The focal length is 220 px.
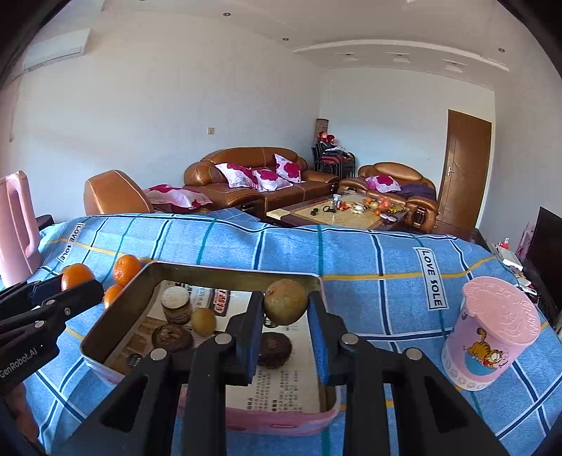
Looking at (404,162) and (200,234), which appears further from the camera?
(404,162)

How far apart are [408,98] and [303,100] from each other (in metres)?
2.041

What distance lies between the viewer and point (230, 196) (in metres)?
1.896

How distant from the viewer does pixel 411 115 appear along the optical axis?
293.9 cm

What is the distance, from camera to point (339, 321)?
0.312 feet

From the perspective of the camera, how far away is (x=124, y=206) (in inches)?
33.95

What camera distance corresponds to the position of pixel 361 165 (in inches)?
150.36

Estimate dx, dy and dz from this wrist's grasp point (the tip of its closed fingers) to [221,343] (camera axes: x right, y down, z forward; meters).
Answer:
(-0.025, 0.003, -0.055)

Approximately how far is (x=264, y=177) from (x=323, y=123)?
2.523 meters

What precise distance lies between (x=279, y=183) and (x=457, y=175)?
3253 millimetres

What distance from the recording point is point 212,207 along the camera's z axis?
71.27 inches

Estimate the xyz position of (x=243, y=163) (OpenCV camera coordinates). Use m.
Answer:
(-0.510, -0.986, 2.591)

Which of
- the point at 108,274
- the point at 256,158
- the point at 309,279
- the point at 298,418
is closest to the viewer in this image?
the point at 298,418

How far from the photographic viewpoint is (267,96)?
284.5 cm

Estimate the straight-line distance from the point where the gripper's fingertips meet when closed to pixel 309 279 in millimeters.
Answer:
101

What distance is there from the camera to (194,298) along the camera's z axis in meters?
0.233

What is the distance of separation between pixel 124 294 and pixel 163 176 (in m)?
2.429

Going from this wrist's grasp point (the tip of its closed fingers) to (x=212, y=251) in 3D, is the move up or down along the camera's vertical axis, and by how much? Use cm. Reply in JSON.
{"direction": "up", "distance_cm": 2.3}

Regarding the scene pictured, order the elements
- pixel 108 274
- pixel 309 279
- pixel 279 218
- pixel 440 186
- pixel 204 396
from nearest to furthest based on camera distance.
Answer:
pixel 204 396 → pixel 309 279 → pixel 108 274 → pixel 279 218 → pixel 440 186

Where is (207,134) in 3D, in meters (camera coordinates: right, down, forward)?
(-0.960, -1.354, 2.369)

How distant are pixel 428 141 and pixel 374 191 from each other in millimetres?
1666

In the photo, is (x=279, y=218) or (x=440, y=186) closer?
(x=279, y=218)

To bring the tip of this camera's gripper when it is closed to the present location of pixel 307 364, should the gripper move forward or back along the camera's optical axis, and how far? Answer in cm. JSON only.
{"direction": "forward", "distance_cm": 3.9}

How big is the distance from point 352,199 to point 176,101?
2.255 m

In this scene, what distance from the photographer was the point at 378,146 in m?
3.515

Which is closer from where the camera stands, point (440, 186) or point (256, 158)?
point (256, 158)

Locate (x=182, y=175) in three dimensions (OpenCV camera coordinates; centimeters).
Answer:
(-121.9, -79.5, 231.2)
